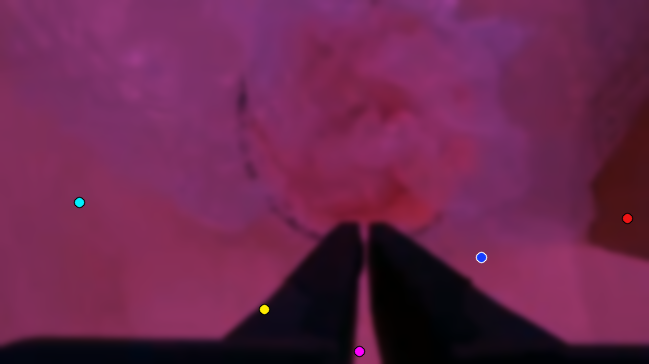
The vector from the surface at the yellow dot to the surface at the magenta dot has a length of 223mm.
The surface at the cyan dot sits 247mm from the camera.
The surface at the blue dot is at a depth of 282mm.
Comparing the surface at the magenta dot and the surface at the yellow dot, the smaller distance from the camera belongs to the surface at the yellow dot.
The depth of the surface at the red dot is 268mm.
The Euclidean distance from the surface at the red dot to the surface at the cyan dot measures 303mm.
